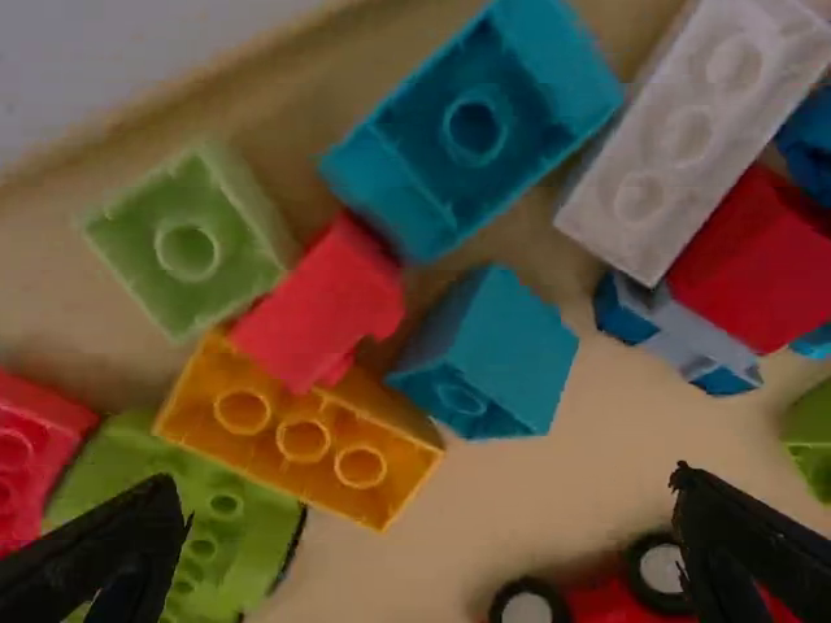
Q: Quick check: width of the teal sloped brick at (x=487, y=353)?
Options: 7 centimeters | 4 centimeters | 2 centimeters | 11 centimeters
A: 4 centimeters
Q: how far is the larger teal brick at (x=471, y=126) from the orange-yellow brick at (x=304, y=444) in real life
Options: 13 centimeters | 5 centimeters | 20 centimeters | 8 centimeters
A: 8 centimeters
Q: Which is closest to the camera between the orange-yellow brick at (x=304, y=444) and the larger teal brick at (x=471, y=126)?
Options: the orange-yellow brick | the larger teal brick
A: the larger teal brick
